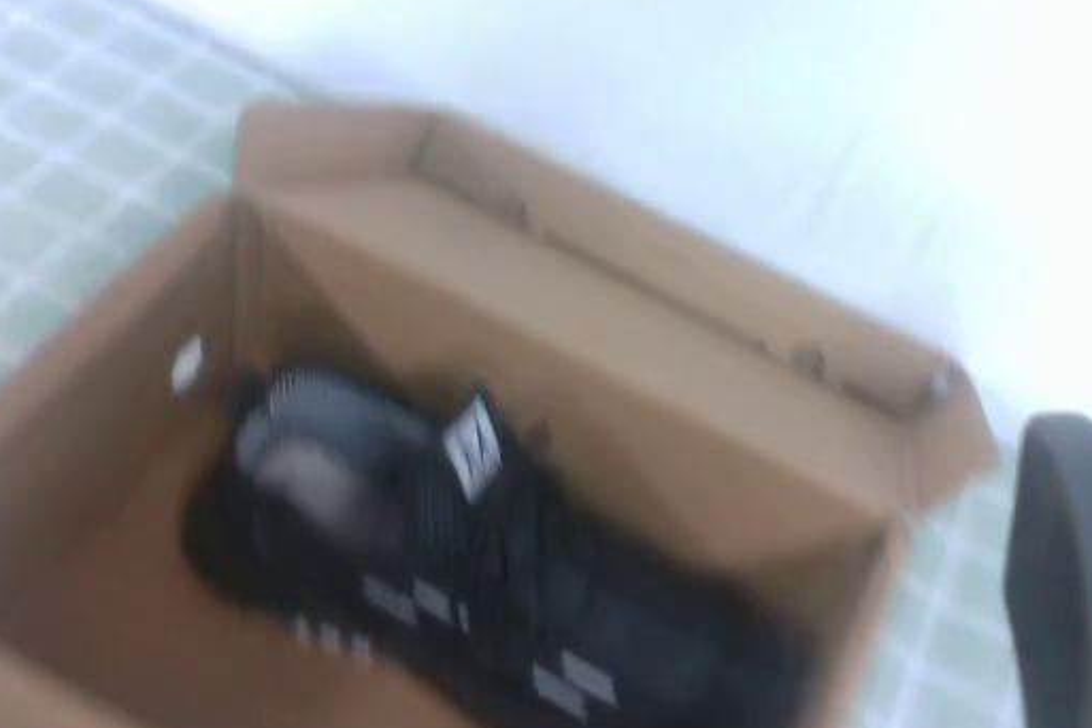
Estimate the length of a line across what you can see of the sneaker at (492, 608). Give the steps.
Real size ≈ 9.9 cm
Edge pixels: (450, 696), (556, 478)
Apparent size = sqrt((556 - 450)^2 + (696 - 478)^2) = 242 px
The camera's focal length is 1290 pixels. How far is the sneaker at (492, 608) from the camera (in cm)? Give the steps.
Depth = focal length * real size / apparent size = 1290 * 9.9 / 242 = 52.8 cm
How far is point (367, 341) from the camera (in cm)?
59.1
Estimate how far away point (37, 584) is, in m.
0.531
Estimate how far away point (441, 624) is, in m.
0.527
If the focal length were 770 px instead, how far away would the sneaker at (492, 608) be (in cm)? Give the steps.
Depth = focal length * real size / apparent size = 770 * 9.9 / 242 = 31.5 cm
